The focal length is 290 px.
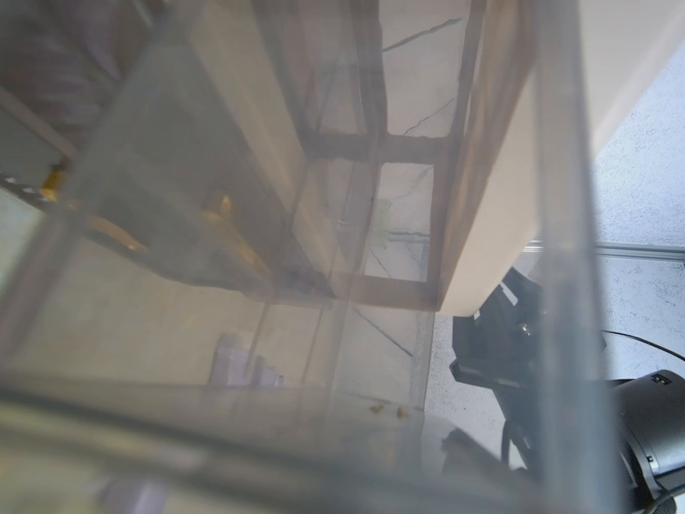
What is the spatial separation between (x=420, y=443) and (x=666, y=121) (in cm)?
64.4

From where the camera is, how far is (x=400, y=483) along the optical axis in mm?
162

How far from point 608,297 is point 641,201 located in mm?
222

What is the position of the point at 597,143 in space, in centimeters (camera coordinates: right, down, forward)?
(7.8, -3.2, 8.1)

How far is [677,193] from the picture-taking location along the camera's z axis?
1.784 feet

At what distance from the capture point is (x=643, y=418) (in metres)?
0.17

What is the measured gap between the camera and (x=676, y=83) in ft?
1.32

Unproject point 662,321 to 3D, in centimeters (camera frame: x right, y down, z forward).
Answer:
(79.4, 14.7, 61.9)

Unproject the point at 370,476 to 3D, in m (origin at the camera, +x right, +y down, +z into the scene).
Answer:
(0.018, 0.131, 0.176)

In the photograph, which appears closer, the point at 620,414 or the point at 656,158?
the point at 620,414

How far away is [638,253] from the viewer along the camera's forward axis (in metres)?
0.69

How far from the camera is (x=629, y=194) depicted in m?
0.57

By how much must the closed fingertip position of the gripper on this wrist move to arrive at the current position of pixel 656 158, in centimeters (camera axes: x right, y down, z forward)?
(59.4, -23.5, 40.4)

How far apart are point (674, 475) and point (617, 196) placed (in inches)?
24.44

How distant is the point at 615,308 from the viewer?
634 mm

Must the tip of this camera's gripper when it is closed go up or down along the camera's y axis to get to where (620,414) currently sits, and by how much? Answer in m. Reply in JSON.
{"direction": "down", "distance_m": 0.052}

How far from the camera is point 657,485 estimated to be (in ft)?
0.57

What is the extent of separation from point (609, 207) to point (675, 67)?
0.987 ft

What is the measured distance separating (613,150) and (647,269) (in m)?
0.40

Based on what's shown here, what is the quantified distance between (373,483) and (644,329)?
848 millimetres

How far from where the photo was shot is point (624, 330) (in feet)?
2.01
